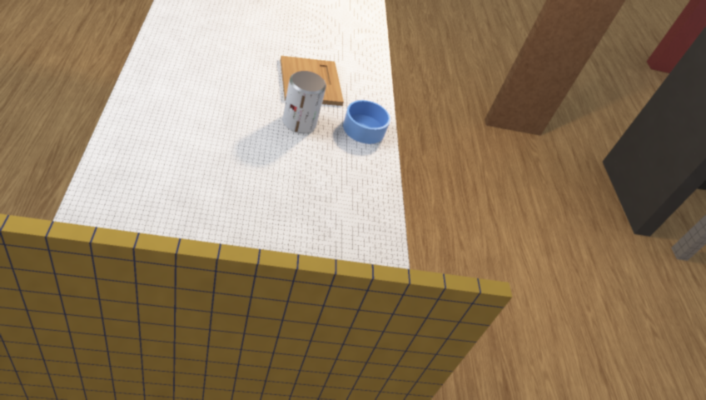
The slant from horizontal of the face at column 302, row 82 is 0°.
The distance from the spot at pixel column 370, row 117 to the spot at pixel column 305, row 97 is 20.5 centimetres.
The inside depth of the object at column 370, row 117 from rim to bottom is 3.8 centimetres.
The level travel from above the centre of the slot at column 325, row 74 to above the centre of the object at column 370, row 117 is 18.2 centimetres.
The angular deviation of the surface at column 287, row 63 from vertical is 90°.
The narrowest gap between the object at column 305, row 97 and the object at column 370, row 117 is 5.8 centimetres.
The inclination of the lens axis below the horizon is 46°.
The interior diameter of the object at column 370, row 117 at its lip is 8.8 centimetres.
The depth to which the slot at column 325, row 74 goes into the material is 0.4 centimetres.
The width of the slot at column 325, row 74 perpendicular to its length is 1.9 centimetres.
